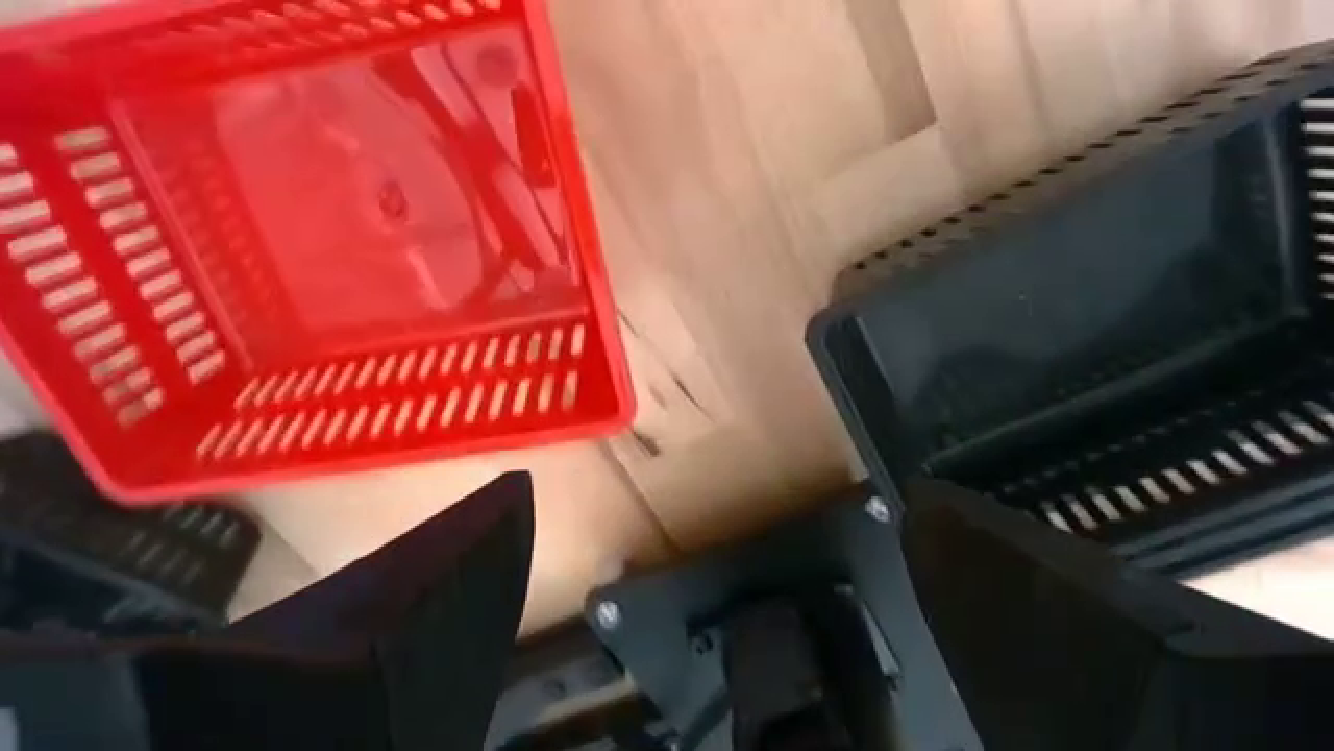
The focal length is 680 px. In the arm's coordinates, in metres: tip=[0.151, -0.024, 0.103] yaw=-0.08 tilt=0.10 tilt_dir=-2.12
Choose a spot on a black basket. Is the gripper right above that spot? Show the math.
Black basket: pixel (1072, 351)
Spot straight below the gripper: (711, 284)
Gap right in the picture ≈ 0.119 m
Gap up in the picture ≈ -0.021 m
Picture right, in the arm's axes = (cos(yaw), sin(yaw)) = (cos(-0.08), sin(-0.08)) = (0.997, -0.080)
Picture up, in the arm's axes = (-sin(yaw), cos(yaw)) = (0.080, 0.997)
Move = gap right × picture right + gap up × picture up = 0.119 × (0.997, -0.080) + (-0.021) × (0.080, 0.997) = (0.117, -0.030) m
Goal = tip + move = (0.151, -0.024) + (0.117, -0.030) = (0.268, -0.054) m
Distance to move = √(0.117² + (-0.030)²) = 0.121 m
Lined up (within 0.02 m)? 0.121 ≥ 0.02, so no
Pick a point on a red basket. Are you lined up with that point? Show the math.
Red basket: pixel (307, 299)
Spot straight below the gripper: (711, 284)
Gap right in the picture ≈ -0.130 m
Gap up in the picture ≈ -0.005 m
Picture right, in the arm's axes = (cos(yaw), sin(yaw)) = (cos(-0.08), sin(-0.08)) = (0.997, -0.080)
Picture up, in the arm's axes = (-sin(yaw), cos(yaw)) = (0.080, 0.997)
Move = gap right × picture right + gap up × picture up = -0.130 × (0.997, -0.080) + (-0.005) × (0.080, 0.997) = (-0.130, 0.005) m
Goal = tip + move = (0.151, -0.024) + (-0.130, 0.005) = (0.021, -0.019) m
Distance to move = √((-0.130)² + 0.005²) = 0.130 m
Lined up (within 0.02 m)? 0.130 ≥ 0.02, so no
